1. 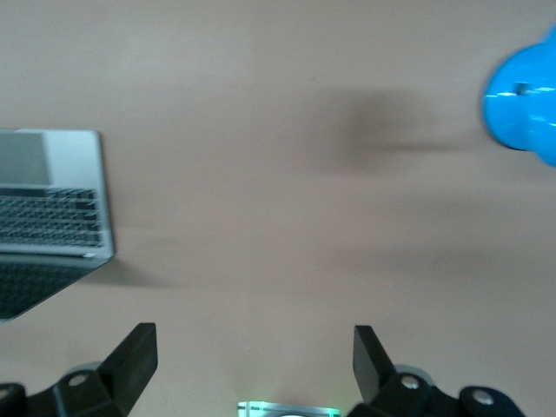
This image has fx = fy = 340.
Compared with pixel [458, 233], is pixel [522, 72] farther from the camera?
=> no
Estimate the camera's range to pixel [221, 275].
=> 0.570 m
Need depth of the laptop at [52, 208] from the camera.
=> 0.552 m
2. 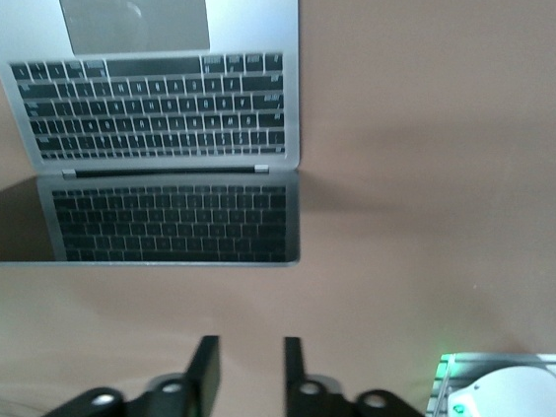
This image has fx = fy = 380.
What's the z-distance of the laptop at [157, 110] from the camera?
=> 0.399 m
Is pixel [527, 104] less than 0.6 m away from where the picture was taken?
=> yes
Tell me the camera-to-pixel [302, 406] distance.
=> 0.106 m
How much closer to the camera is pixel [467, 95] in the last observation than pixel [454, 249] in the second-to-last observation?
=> 0.142 m
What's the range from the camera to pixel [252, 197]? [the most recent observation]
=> 0.351 m
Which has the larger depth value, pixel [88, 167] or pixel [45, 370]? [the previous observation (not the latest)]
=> pixel [45, 370]
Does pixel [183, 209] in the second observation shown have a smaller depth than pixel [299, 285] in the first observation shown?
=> yes
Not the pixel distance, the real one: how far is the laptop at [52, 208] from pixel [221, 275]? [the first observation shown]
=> 0.301 m
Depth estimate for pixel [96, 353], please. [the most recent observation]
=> 0.570 m
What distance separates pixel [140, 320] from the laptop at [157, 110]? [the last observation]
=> 0.304 m
